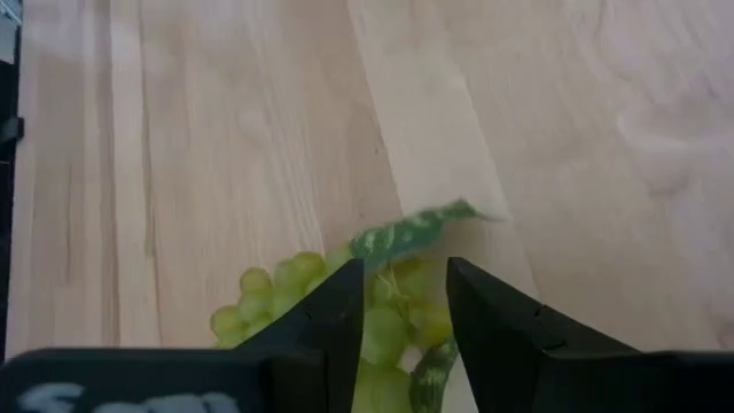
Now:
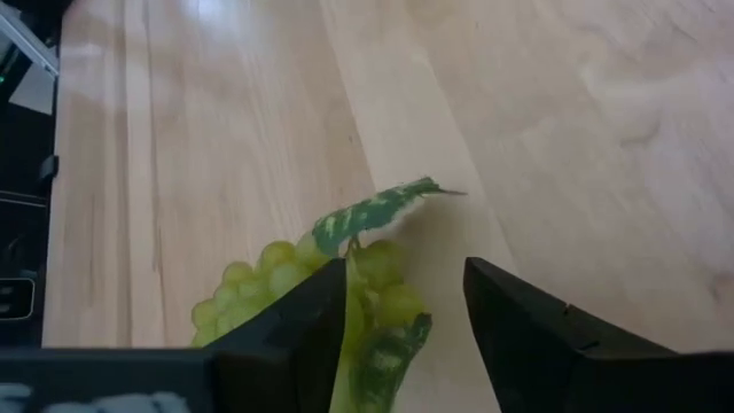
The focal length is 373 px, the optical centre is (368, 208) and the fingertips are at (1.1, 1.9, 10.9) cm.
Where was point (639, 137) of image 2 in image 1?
[666, 189]
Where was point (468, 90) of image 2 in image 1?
[503, 119]
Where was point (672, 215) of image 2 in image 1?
[689, 264]
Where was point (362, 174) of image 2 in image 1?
[387, 187]
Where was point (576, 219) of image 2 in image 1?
[599, 257]
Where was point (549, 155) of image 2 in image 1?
[579, 193]
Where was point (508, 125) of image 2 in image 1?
[540, 160]
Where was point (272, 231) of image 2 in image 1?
[286, 234]
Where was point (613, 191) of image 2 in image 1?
[636, 235]
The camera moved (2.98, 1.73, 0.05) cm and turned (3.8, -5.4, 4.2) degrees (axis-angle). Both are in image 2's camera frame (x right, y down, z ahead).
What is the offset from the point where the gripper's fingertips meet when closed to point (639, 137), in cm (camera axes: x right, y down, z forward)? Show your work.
Match in image 1: (666, 189)
Lens distortion: small
With the camera's turn undone = (666, 189) rotated by (-3.8, 5.4, -4.2) degrees = (726, 188)
Parallax in x = 726 - 639 = 87 px
Pixels from centre = 726 - 368 = 358 px
Depth = (focal length * move right - pixels from centre * move ahead) / parallax = (373 * 2.98 - 358 * 0.05) / 87 = (1111.54 - 17.9) / 87 = 1093.64 / 87 = 12.6 cm
Right of the camera = (x - centre x) * depth / focal length = (639 - 368) * 12.6 / 373 = 9.2 cm
Down from the camera = (y - centre y) * depth / focal length = (137 - 208) * 12.6 / 373 = -2.4 cm
Offset = (right, down, depth) - fingertips = (9.2, -2.4, 12.6) - (1.1, 1.9, 10.9) = (8.1, -4.3, 1.7) cm
Between the fingers? no
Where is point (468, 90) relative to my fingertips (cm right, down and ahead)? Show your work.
Match in image 1: (503, 119)
Lens distortion: small
With the camera's turn undone = (503, 119) rotated by (-3.8, 5.4, -4.2) degrees = (536, 131)
Parallax in x = 536 - 468 = 68 px
Pixels from centre = 536 - 368 = 168 px
Depth = (focal length * move right - pixels from centre * move ahead) / parallax = (373 * 2.98 - 168 * 0.05) / 68 = (1111.54 - 8.4) / 68 = 1103.14 / 68 = 16.2 cm
Right of the camera = (x - centre x) * depth / focal length = (468 - 368) * 16.2 / 373 = 4.3 cm
Down from the camera = (y - centre y) * depth / focal length = (90 - 208) * 16.2 / 373 = -5.1 cm
Offset = (right, down, depth) - fingertips = (4.3, -5.1, 16.2) - (1.1, 1.9, 10.9) = (3.2, -7.0, 5.3) cm
Between the fingers? no
